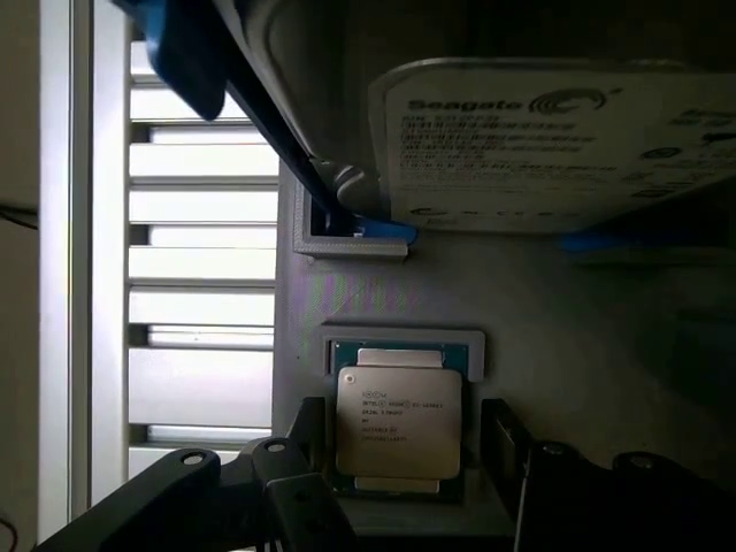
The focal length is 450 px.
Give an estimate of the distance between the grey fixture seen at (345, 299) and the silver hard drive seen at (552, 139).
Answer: 112 millimetres
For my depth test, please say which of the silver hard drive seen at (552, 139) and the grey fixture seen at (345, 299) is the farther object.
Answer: the grey fixture
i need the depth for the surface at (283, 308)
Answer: 167 millimetres
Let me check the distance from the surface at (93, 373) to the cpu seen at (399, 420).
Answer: 124 millimetres
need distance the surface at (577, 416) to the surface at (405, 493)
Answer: 68 millimetres
